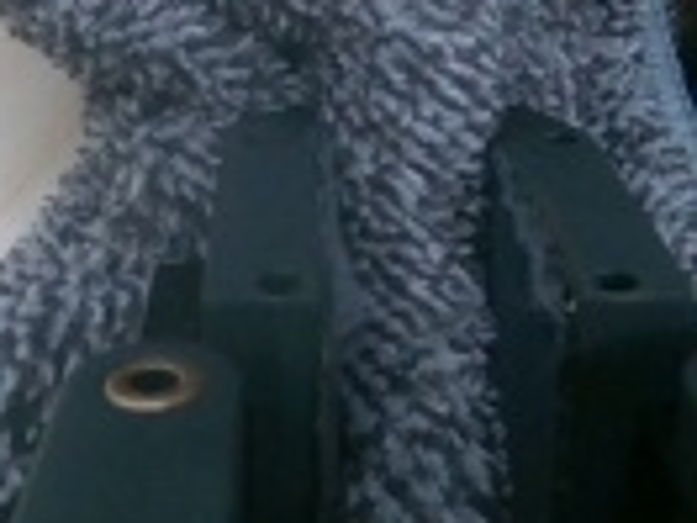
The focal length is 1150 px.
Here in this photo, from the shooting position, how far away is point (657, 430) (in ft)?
0.244

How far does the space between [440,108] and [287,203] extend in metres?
0.016

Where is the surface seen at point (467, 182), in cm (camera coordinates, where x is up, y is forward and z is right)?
(0.6, 8.9, 0.9)

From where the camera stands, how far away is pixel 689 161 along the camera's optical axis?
0.346 ft

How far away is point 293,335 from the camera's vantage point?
0.072 m

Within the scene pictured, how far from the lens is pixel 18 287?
95 millimetres

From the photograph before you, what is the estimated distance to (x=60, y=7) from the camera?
9.2cm

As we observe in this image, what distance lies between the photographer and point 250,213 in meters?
0.080

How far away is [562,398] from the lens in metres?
0.074

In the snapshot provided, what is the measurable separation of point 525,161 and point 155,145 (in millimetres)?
31

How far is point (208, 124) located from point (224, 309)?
0.093 ft

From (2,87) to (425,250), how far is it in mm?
66

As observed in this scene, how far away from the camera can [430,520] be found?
0.083 m

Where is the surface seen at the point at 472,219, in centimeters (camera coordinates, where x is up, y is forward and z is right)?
(0.3, 8.9, 0.9)

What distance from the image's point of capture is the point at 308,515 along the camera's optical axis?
0.075 m

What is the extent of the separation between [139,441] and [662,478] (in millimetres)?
34

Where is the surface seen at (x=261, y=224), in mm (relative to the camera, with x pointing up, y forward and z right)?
(3, 79, -6)
